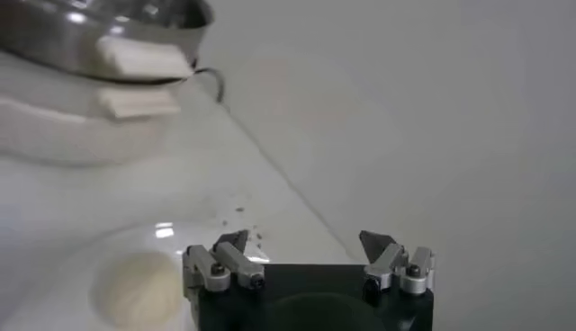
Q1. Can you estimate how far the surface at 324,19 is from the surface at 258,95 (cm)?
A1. 20.6 cm.

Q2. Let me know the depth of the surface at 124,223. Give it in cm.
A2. 34.7 cm.

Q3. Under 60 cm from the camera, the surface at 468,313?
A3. Yep.

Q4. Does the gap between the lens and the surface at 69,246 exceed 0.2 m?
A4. Yep.

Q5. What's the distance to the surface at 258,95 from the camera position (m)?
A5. 0.642 m.

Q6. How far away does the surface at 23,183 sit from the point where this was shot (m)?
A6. 0.320 m.

